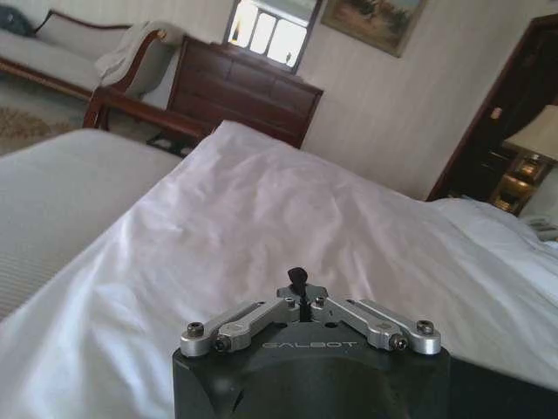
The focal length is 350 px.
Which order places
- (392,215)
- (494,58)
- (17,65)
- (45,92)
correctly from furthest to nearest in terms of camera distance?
1. (494,58)
2. (45,92)
3. (17,65)
4. (392,215)

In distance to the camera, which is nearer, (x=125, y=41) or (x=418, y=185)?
(x=125, y=41)

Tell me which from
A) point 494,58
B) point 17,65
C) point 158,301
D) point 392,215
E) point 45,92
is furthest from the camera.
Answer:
point 494,58

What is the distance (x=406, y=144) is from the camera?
3465 mm

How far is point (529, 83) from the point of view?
3051 mm

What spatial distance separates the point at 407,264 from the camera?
2.550 ft

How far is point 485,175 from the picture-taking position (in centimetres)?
333.5

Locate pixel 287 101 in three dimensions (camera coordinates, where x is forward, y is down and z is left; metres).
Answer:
(2.811, -0.917, -0.052)

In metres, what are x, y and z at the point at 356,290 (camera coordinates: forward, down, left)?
(0.574, 0.127, -0.126)

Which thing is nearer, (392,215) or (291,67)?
(392,215)

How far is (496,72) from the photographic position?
3219mm

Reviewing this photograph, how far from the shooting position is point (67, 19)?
111.99 inches

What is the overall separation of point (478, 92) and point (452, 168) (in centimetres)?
74.6

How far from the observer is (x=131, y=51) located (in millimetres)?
2403

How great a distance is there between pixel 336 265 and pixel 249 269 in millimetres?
189

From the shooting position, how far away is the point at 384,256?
0.771m

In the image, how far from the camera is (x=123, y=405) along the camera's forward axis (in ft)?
0.888

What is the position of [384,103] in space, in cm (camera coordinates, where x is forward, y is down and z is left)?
(330.1, -106.2, -99.2)

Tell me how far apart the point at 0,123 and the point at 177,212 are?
218.9 cm

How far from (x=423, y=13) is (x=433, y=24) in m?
0.134

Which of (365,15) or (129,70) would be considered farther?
(365,15)

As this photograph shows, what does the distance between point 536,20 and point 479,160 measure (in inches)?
48.99

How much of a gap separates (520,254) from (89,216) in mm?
1257
